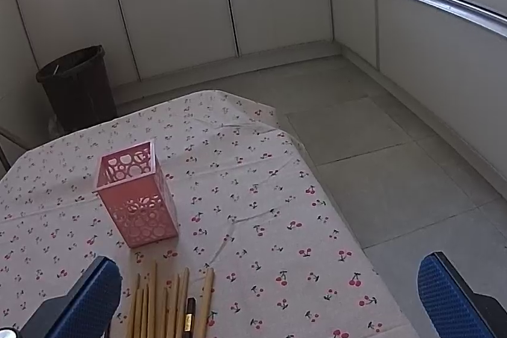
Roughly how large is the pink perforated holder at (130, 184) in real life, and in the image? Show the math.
True size ≈ 12.2 cm
Opposite edges: (117, 150), (151, 242)
Size in pixels = √((151 − 117)² + (242 − 150)²) = 98 px
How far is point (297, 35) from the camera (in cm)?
145.9
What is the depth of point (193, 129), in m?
0.64
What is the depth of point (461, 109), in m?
0.79
